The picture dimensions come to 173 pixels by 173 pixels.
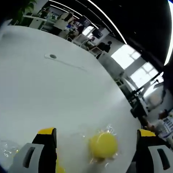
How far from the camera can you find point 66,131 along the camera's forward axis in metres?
0.15

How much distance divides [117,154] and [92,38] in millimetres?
3471

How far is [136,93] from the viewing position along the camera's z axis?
2.612 ft

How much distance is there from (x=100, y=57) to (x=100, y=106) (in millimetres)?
944

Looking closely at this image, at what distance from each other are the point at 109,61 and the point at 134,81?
3372 mm

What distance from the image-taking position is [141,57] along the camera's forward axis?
3.31 metres

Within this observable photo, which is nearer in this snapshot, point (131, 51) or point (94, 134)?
point (94, 134)

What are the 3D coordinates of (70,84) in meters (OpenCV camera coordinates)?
(-0.061, -0.008, 0.291)

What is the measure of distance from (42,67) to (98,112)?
27.6 cm

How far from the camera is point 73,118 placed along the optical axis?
0.20 metres

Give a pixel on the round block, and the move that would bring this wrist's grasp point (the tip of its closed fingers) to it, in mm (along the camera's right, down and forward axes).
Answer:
(102, 145), offset (20, 77, 19)

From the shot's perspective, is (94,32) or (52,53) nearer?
(52,53)

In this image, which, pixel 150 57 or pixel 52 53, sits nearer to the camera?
pixel 52 53

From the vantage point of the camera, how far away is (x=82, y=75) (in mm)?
400

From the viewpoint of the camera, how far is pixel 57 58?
1.157 feet

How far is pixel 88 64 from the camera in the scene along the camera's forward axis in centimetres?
60.6

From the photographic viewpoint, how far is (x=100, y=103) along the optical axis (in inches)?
13.21

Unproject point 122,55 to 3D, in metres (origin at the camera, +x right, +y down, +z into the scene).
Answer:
(2.159, -1.968, 4.063)
